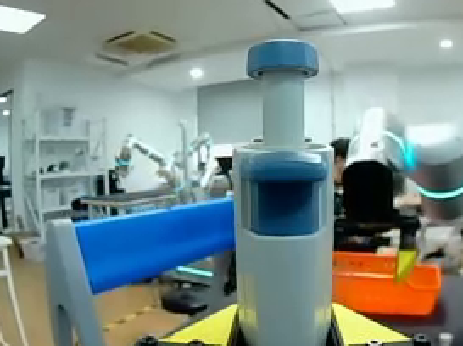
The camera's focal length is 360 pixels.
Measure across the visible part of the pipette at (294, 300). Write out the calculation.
Physical size ≈ 2.6 cm
Endpoints: (237, 302), (330, 299)
Size in pixels = √((330 - 237)² + (302 - 299)²) = 93 px
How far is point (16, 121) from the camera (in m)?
3.88
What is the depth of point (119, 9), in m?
3.04
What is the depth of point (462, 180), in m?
0.55
